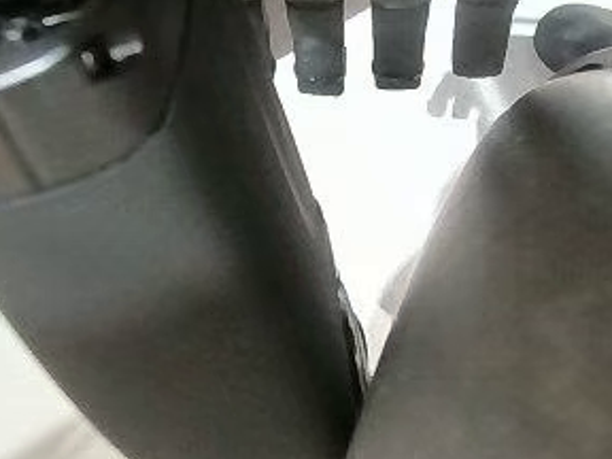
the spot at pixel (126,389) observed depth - 70mm
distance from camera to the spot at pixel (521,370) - 70mm
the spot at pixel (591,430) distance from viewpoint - 61mm
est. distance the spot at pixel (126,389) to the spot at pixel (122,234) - 21mm
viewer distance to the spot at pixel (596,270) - 80mm
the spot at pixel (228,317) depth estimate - 65mm
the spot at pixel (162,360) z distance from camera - 67mm
